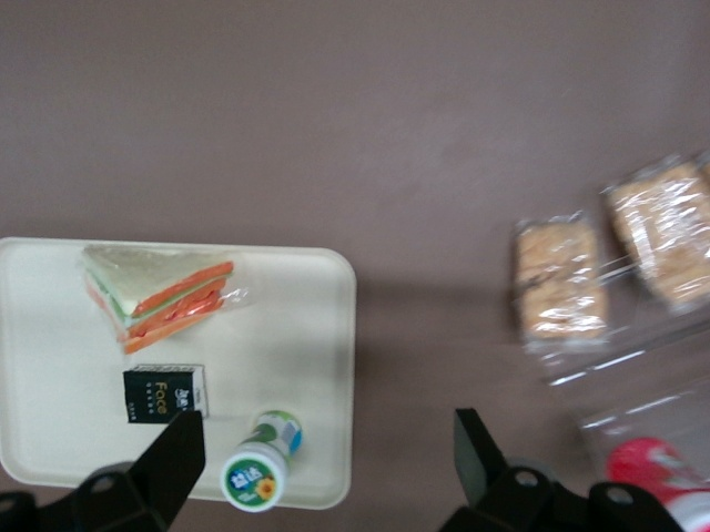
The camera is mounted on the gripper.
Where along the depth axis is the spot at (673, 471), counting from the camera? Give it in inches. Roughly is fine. 11 inches.
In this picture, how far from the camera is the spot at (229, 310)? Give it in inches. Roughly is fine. 17 inches.
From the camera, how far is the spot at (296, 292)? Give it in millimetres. 421 millimetres.
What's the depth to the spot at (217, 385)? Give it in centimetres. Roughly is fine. 44 centimetres.
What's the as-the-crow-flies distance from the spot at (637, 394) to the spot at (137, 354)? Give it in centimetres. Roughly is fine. 50 centimetres.
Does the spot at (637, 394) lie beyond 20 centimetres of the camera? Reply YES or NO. YES.
